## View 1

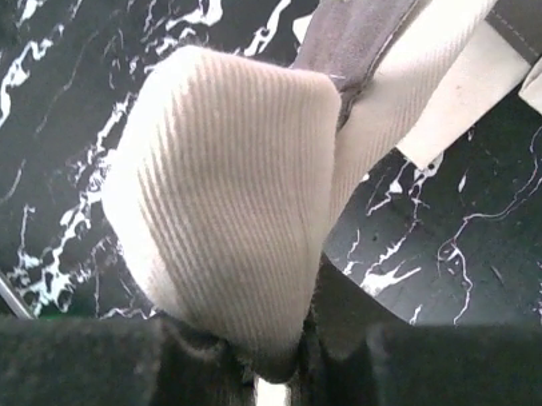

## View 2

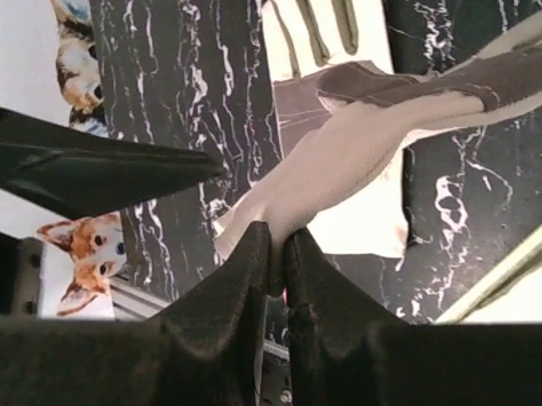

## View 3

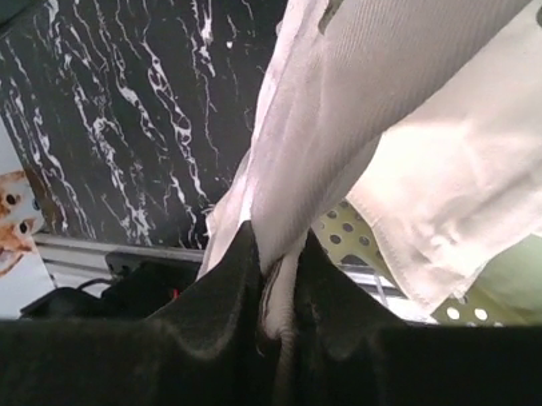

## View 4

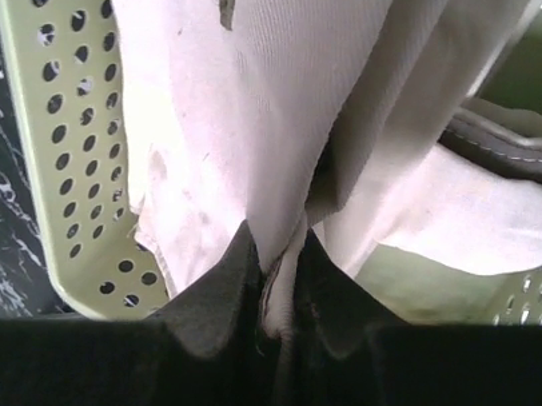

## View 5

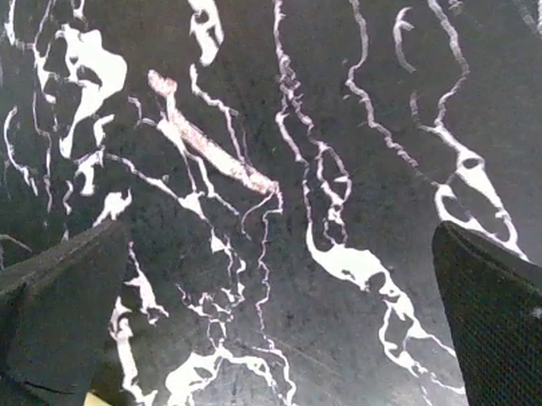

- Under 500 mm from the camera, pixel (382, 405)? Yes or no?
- Yes
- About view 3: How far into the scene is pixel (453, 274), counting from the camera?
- 296 mm
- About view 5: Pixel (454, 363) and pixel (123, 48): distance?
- 192 mm
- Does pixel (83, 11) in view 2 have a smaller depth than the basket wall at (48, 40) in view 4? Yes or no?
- No
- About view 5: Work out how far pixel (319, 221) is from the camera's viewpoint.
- 217 mm
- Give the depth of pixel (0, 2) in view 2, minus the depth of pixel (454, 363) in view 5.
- 501 mm
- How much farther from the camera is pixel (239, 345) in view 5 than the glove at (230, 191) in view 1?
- 141 mm
